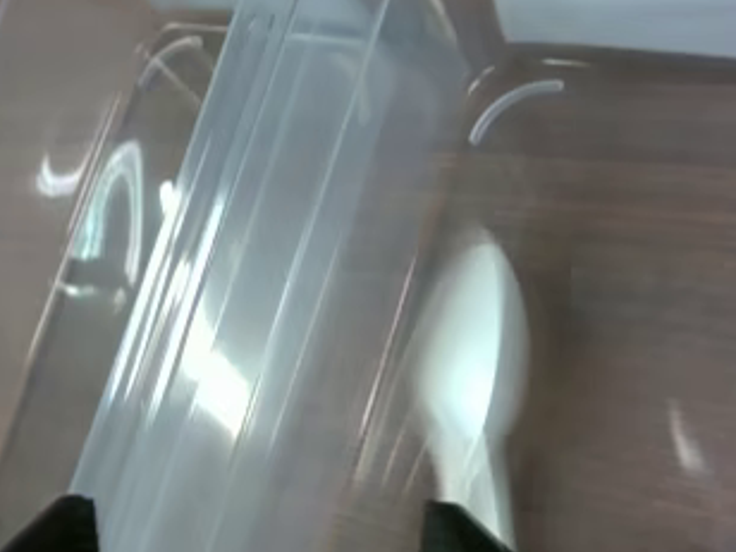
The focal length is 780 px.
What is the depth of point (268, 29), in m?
0.171
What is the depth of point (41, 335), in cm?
30.7
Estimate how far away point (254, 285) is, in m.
0.208
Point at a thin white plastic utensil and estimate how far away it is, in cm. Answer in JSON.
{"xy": [469, 347], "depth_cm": 22.1}
